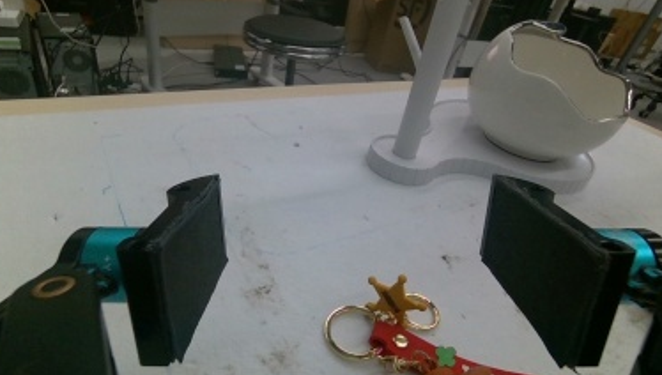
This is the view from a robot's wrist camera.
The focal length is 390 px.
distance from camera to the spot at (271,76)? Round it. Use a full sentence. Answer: The spot at (271,76) is at a depth of 2.07 m.
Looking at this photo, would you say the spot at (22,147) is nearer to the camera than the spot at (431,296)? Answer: Nope.
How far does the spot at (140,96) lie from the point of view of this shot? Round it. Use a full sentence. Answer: From the lens, the spot at (140,96) is about 0.35 m away.
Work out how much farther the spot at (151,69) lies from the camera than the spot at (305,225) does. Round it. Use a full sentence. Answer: The spot at (151,69) is more remote from the camera than the spot at (305,225) by 1.37 m.
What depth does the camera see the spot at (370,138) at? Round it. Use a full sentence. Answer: The estimated depth of the spot at (370,138) from the camera is 0.37 m.
